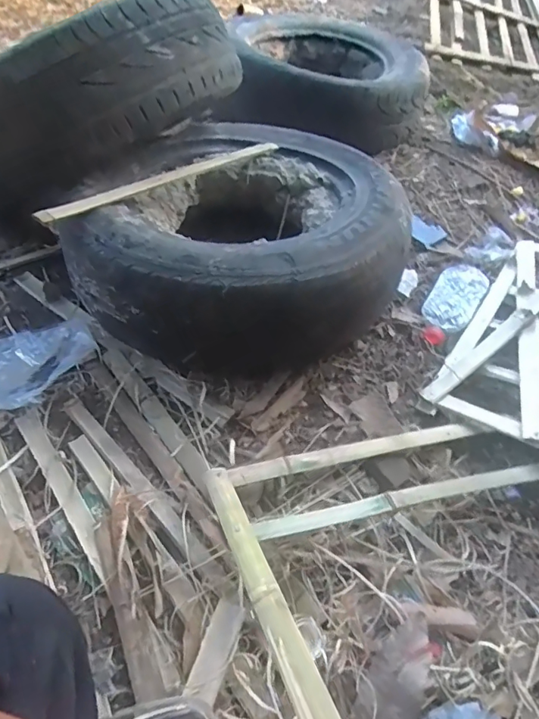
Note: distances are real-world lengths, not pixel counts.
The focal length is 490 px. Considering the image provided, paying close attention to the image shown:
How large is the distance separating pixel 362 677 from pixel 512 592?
0.709 ft

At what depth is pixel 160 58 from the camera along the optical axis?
785 millimetres

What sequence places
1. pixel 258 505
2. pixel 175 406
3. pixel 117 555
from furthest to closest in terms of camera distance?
pixel 175 406 → pixel 258 505 → pixel 117 555

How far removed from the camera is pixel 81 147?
2.624 feet

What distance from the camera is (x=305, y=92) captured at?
122.9cm

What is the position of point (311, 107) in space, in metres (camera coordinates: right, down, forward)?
(0.107, -0.639, 1.256)

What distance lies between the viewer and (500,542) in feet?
2.05

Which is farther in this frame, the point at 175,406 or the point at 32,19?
the point at 32,19

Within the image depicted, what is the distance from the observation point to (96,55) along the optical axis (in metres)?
0.69

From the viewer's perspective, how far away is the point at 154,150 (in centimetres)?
89.1

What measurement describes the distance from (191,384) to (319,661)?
1.287ft

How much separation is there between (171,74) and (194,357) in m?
0.47

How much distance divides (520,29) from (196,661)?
8.314 ft

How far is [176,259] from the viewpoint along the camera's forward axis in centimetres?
64.7

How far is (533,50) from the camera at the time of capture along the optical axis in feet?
6.59

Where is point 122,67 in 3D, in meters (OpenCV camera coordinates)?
(-0.219, -0.434, 0.735)

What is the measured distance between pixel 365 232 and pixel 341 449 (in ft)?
1.03

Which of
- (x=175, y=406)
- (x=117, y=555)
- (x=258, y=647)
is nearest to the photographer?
(x=258, y=647)

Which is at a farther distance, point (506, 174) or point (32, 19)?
point (32, 19)

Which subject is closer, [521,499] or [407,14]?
[521,499]

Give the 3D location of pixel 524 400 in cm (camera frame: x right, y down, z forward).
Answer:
(37.1, 6.0, 71.9)

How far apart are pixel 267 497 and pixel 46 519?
27.0cm

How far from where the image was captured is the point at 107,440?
690mm
